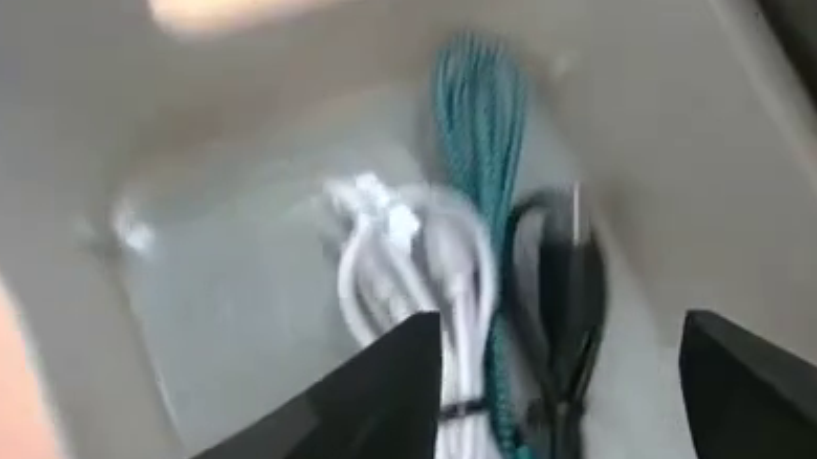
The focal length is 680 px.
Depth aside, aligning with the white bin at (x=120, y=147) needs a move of 4.3 inches left and 0.5 inches up.
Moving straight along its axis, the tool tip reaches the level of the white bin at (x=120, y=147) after 3.1 inches.
